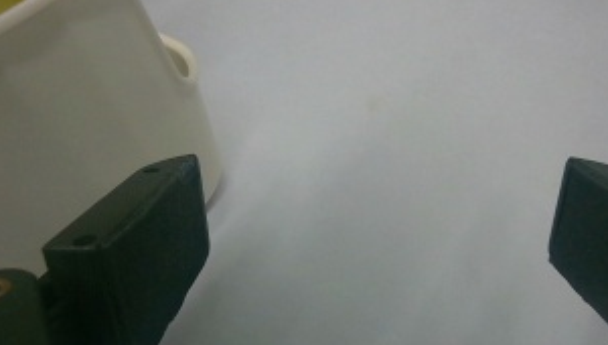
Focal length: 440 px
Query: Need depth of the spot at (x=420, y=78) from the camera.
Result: 20.0 cm
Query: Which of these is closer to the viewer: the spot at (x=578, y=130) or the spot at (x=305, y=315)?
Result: The spot at (x=305, y=315)
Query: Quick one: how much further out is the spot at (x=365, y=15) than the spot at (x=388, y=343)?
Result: 11.0 cm
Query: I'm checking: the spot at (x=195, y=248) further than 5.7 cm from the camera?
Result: Yes
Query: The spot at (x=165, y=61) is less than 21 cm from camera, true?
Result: Yes
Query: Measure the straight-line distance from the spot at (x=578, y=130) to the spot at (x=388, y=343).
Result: 11.6 cm
